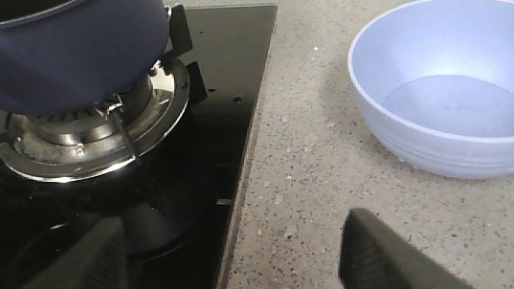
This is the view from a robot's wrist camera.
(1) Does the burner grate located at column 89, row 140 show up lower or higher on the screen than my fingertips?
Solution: Higher
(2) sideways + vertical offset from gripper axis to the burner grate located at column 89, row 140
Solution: Left 0.117 metres and down 0.081 metres
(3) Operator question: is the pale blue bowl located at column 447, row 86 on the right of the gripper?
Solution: Yes
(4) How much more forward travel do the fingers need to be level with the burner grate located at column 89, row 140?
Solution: 0.258 metres
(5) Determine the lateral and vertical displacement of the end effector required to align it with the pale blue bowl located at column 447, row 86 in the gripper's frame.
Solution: Right 0.173 metres and down 0.038 metres
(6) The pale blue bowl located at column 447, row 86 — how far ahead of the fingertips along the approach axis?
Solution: 0.262 metres
